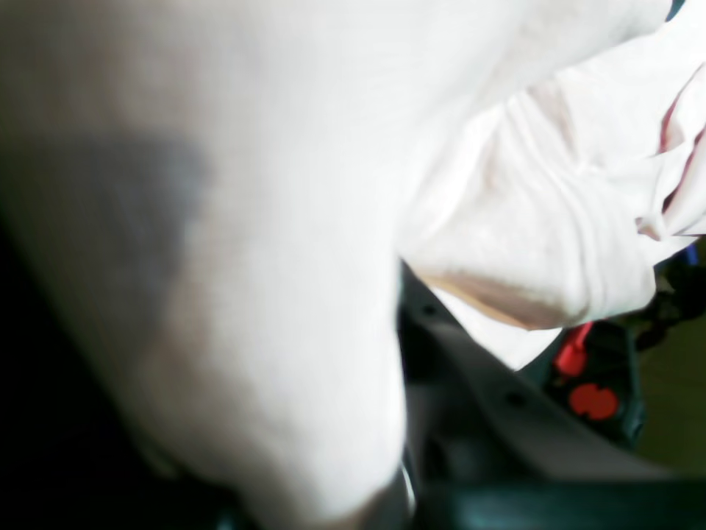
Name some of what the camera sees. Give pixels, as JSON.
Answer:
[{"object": "shirt", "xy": [268, 243]}]

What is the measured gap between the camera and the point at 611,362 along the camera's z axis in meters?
0.231

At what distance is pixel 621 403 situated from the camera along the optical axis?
0.216 m

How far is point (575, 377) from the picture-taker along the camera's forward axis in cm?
23.3

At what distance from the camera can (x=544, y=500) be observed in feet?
0.132
